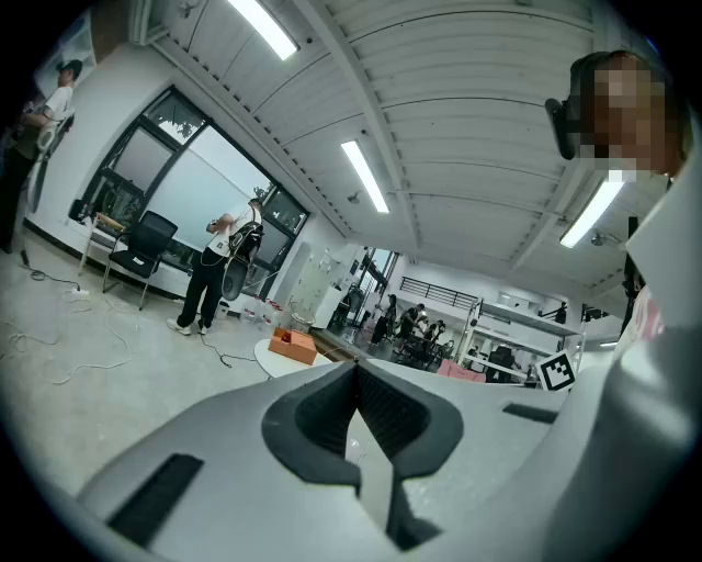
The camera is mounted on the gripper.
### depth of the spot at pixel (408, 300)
Around 671.2 centimetres.

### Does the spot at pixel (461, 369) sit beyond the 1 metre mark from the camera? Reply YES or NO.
YES

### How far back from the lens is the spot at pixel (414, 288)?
I'd estimate 674.3 centimetres.

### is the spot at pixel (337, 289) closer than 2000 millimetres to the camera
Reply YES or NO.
NO

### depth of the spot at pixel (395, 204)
The spot at pixel (395, 204) sits about 277.2 centimetres away.

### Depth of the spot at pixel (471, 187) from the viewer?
The spot at pixel (471, 187) sits about 169.9 centimetres away.

